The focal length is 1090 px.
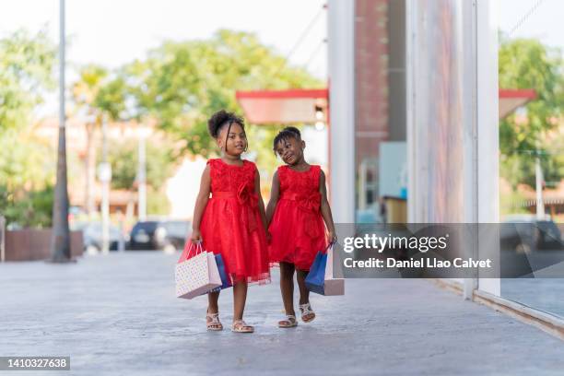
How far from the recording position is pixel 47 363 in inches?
239

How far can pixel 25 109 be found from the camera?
29328 mm

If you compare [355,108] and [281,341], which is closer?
[281,341]

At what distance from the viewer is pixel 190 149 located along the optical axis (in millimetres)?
37375

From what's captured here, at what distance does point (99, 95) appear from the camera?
1631 inches

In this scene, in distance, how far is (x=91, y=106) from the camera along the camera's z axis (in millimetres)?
43594

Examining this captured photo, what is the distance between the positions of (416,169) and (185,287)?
7101mm

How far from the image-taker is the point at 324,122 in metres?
22.3

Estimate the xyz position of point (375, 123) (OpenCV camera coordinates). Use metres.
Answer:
(1.66, -1.14, 19.38)

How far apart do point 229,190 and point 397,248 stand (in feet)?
30.5

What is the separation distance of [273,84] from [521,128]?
30.2 meters

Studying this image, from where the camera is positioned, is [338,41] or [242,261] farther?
[338,41]

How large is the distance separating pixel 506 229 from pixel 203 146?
28501 millimetres

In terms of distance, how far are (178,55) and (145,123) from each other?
501cm

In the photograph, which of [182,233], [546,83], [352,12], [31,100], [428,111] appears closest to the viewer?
[546,83]

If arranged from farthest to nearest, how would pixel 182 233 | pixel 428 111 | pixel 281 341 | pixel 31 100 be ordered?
pixel 182 233 > pixel 31 100 > pixel 428 111 > pixel 281 341

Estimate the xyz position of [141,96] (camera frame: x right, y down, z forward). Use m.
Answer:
(-5.16, -3.37, 40.12)

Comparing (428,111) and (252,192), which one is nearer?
(252,192)

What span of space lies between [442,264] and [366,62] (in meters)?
7.93

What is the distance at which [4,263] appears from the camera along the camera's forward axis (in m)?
23.8

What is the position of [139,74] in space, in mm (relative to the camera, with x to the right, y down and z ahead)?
(-5259, -4204, 40375)

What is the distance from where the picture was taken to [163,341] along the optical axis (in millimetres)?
7094

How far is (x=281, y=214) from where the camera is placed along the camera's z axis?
808 centimetres
